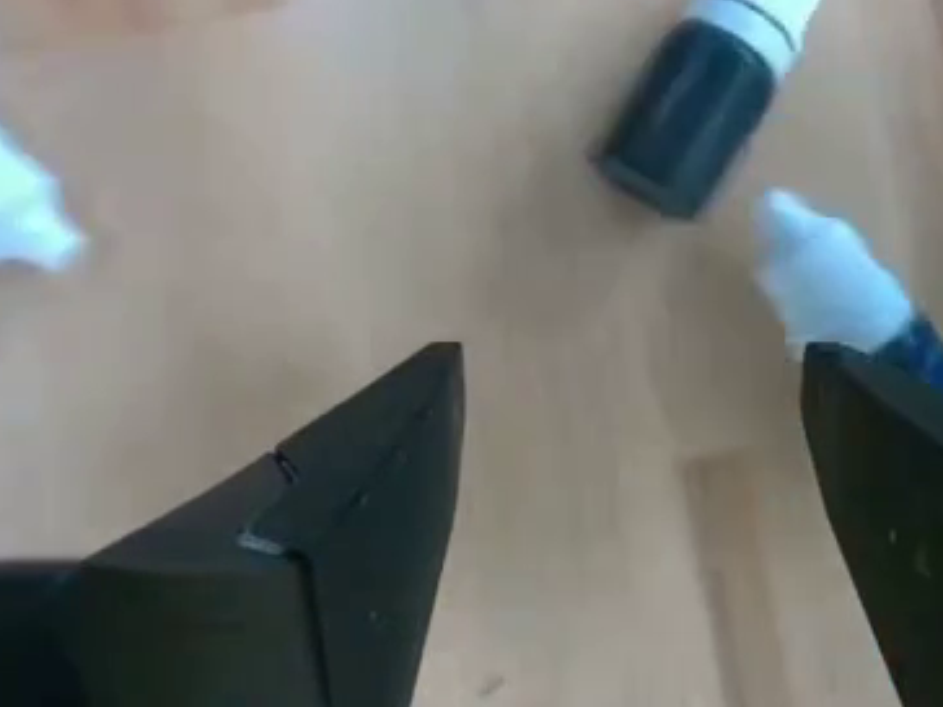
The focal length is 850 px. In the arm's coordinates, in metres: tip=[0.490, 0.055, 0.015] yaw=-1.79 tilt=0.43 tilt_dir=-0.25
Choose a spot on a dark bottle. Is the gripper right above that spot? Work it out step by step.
Dark bottle: pixel (708, 68)
Where the gripper would land: (641, 377)
Offset right in the picture ≈ 0.008 m
Offset up in the picture ≈ 0.043 m
Picture right, in the arm's axes = (cos(yaw), sin(yaw)) = (cos(-1.79), sin(-1.79)) = (-0.217, -0.976)
Picture up, in the arm's axes = (-sin(yaw), cos(yaw)) = (0.976, -0.217)
Move = offset right × picture right + offset up × picture up = 0.008 × (-0.217, -0.976) + 0.043 × (0.976, -0.217) = (0.040, -0.017) m
New position = tip + move = (0.490, 0.055) + (0.040, -0.017) = (0.530, 0.038) m
Distance to move = √(0.040² + (-0.017)²) = 0.043 m
Lined up (within 0.02 m)? 0.043 ≥ 0.02, so no
